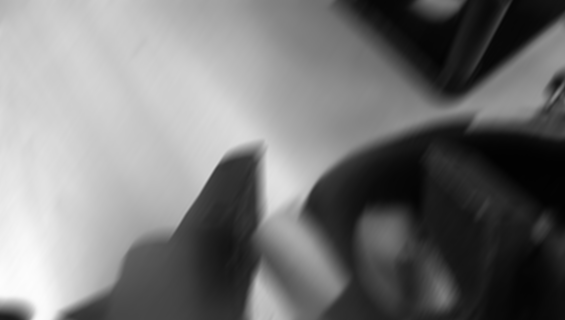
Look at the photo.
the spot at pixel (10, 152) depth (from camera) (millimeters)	235
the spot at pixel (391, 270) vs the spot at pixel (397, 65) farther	spot at pixel (397, 65)
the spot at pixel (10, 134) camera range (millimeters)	239
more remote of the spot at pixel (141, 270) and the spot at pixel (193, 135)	spot at pixel (193, 135)
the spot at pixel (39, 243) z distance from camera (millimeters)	213
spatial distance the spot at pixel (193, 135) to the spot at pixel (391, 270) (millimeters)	123
